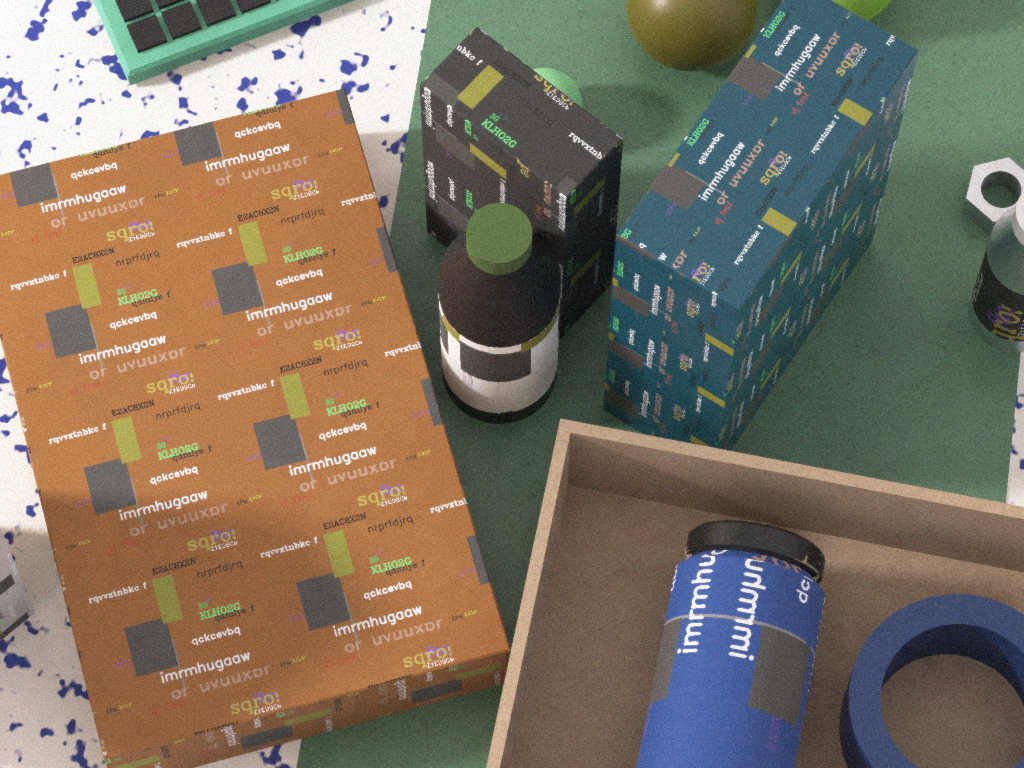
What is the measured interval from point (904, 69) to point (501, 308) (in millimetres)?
214

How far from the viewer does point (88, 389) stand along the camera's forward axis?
1.654 meters

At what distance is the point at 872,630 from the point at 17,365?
43.1cm

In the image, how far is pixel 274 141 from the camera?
67.06 inches

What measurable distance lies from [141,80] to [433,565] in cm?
32.2

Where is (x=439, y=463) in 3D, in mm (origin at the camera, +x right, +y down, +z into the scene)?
(-34, 38, 1641)

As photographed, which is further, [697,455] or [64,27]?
[64,27]

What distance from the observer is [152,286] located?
1674mm

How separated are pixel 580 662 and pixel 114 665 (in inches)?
8.82

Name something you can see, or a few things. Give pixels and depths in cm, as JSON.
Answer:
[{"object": "box", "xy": [521, 163], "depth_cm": 157.4}]

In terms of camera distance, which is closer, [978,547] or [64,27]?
[978,547]

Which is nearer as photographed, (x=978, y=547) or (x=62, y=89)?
(x=978, y=547)

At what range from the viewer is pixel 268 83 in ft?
5.823

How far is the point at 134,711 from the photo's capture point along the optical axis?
1595mm

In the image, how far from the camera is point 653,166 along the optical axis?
1.757 m

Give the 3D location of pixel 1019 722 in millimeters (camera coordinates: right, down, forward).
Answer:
(242, 161, 1646)

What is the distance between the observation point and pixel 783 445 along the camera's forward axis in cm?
170.1

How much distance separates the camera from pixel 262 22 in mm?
1772
